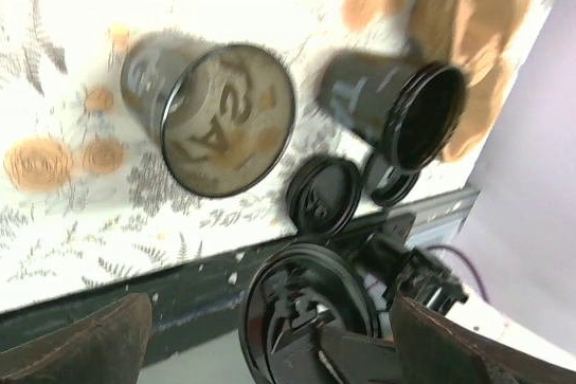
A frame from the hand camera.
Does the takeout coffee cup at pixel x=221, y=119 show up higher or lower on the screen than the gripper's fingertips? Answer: higher
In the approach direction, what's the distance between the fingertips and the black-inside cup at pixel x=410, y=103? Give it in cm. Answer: 19.1
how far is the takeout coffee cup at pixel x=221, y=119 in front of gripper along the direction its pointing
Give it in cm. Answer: 17.3
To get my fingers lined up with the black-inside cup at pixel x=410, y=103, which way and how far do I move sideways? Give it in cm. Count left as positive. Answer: -9.7
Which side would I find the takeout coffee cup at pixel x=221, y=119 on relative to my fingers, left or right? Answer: left
